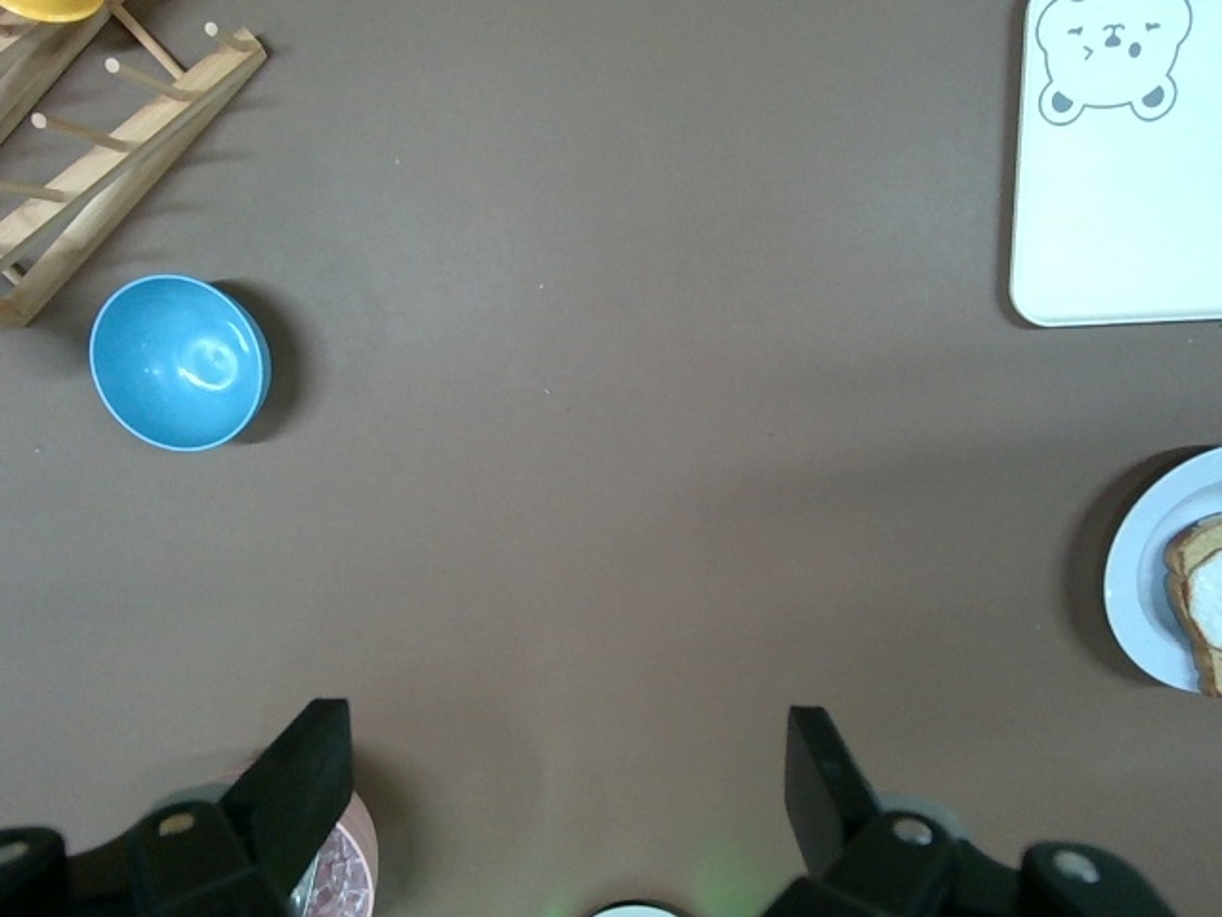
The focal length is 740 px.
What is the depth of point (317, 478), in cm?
63.8
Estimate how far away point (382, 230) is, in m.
0.599
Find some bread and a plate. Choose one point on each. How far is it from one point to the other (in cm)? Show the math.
Bread: pixel (1194, 553), depth ≈ 59.7 cm
Plate: pixel (1186, 495), depth ≈ 60.5 cm
Offset in the image plane ≈ 4.6 cm
Depth offset = 60.5 − 59.7 = 0.8 cm
Distance = √(offset in the image plane² + depth offset²) = √(4.6² + 0.8²) = 4.7 cm
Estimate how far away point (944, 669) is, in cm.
66.5
